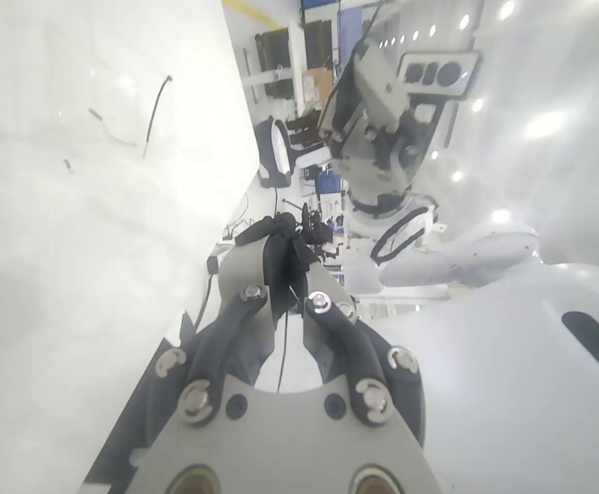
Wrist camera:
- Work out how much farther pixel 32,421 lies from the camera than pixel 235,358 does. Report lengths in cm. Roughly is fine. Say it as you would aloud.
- nine centimetres
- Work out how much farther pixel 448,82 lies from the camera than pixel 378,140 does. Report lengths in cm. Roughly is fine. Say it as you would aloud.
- four centimetres
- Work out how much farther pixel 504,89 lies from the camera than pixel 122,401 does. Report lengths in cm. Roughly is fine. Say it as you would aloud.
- three hundred sixty-one centimetres
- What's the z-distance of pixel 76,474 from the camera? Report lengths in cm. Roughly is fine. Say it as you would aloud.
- nineteen centimetres
